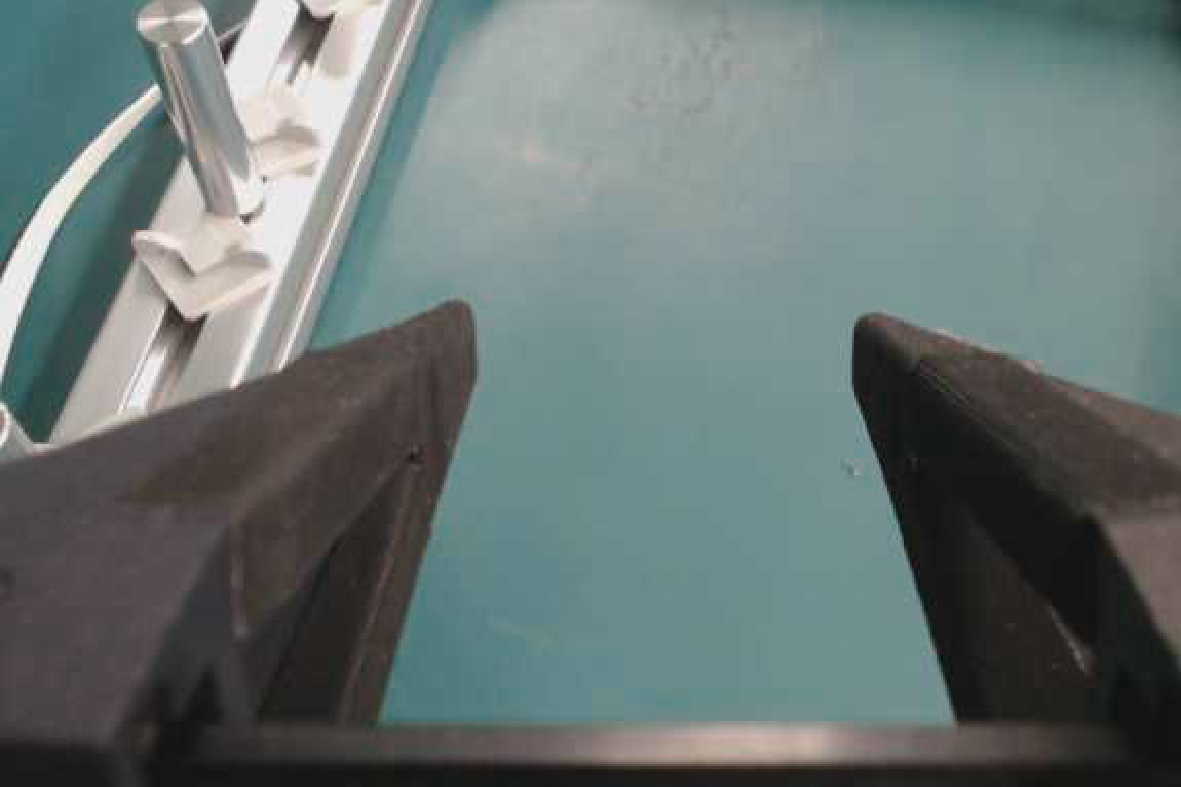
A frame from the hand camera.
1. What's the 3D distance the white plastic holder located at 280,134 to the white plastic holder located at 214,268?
The distance is about 1.3in.
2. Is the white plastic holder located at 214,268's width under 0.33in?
No
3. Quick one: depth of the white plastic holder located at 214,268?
Its depth is about 9.9in.
